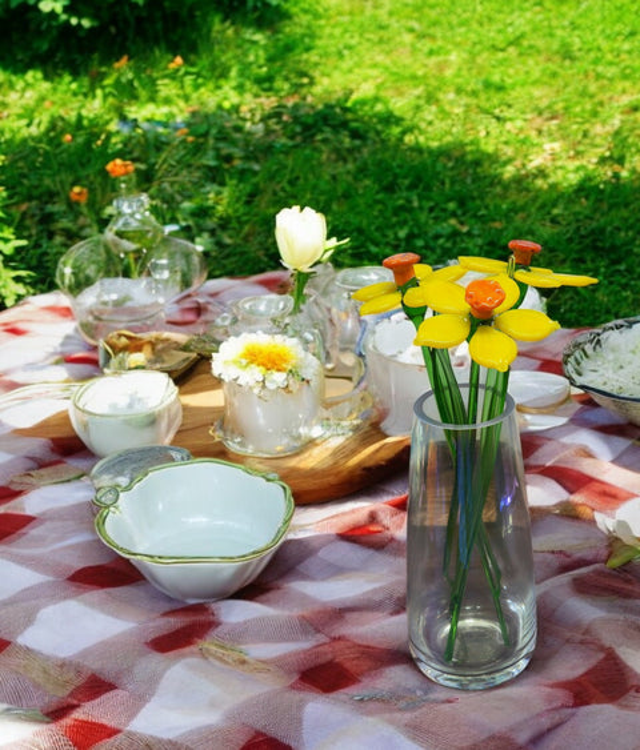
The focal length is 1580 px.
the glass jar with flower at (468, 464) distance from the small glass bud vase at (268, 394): 1.2 ft.
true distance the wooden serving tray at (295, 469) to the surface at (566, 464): 0.8 ft.
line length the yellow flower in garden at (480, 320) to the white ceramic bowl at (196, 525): 1.3 ft.
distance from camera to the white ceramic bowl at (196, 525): 4.2 ft.
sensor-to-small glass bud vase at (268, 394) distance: 4.5 ft.
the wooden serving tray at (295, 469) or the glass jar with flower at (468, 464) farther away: The wooden serving tray.
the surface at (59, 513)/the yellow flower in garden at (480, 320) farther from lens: The surface at (59, 513).
